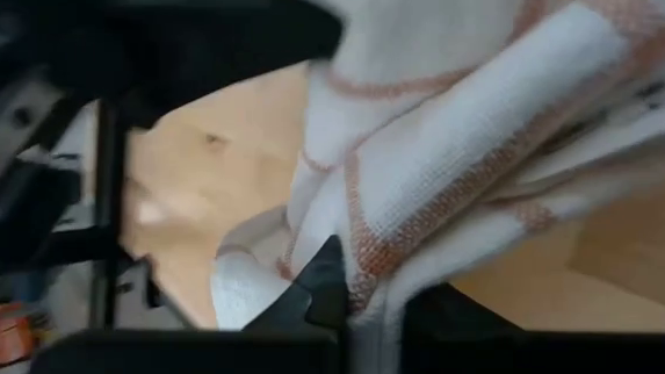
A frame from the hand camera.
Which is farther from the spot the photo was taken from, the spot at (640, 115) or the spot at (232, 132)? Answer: spot at (232, 132)
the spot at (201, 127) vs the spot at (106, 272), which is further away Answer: spot at (106, 272)
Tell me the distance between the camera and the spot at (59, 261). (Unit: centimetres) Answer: 44.1
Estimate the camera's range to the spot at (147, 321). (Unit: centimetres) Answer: 44.2
